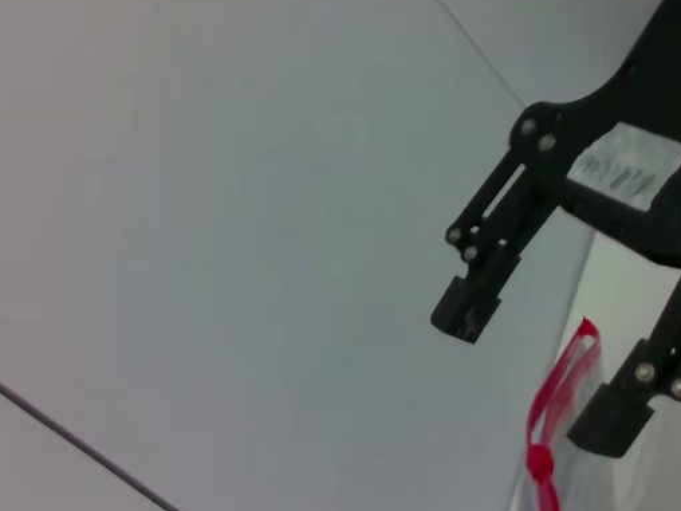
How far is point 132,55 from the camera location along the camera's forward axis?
406mm

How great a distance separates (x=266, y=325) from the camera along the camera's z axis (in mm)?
430

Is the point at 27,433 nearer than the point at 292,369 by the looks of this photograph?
Yes

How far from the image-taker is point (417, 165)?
536 millimetres

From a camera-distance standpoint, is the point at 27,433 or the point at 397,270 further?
the point at 397,270

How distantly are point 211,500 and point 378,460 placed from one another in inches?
4.43

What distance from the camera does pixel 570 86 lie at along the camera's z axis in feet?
2.138

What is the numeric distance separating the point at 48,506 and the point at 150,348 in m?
0.081

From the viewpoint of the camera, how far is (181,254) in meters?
0.404

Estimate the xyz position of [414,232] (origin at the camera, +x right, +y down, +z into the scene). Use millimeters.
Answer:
(48, -15, 523)

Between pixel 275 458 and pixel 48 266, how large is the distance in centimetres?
14.9

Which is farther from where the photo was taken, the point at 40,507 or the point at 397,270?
the point at 397,270

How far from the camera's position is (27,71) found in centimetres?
36.9

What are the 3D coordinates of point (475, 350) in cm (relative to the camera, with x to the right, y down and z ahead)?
(8.9, 6.3, 54.0)

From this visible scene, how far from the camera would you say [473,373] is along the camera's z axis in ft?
1.758

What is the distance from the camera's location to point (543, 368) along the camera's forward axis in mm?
584

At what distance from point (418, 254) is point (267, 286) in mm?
125
